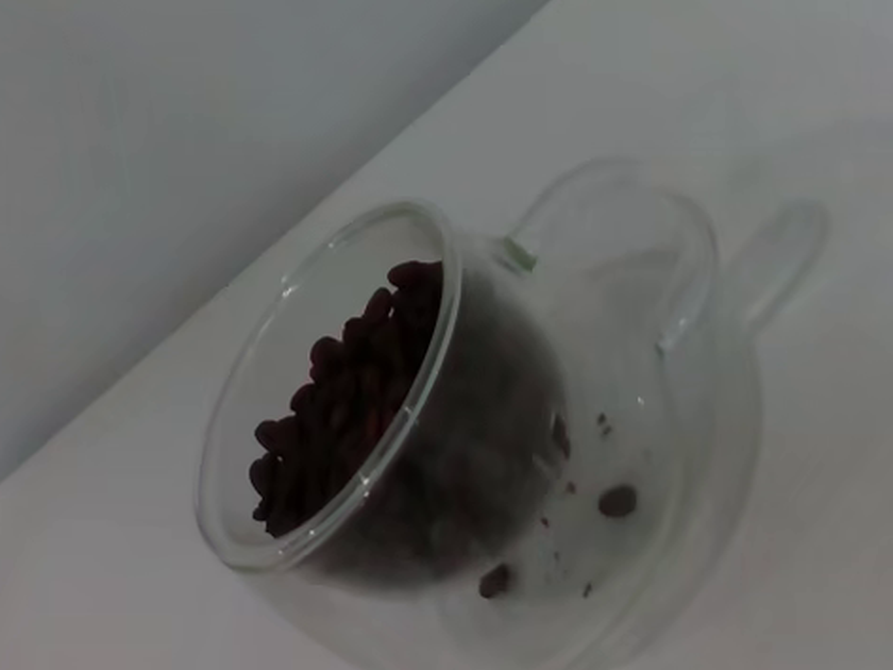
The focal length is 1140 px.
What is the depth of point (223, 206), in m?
0.505
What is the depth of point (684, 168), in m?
0.290
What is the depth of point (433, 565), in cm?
22.0
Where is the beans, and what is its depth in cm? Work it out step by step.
Location: (336, 389)
Endpoints: (259, 519), (436, 261)
Span in pixels = √((436 - 259)² + (519 - 261)²) = 313 px
True span ≈ 6.7 cm
Depth = focal length · true span / span in pixels = 1140 · 6.7 / 313 = 24.4 cm
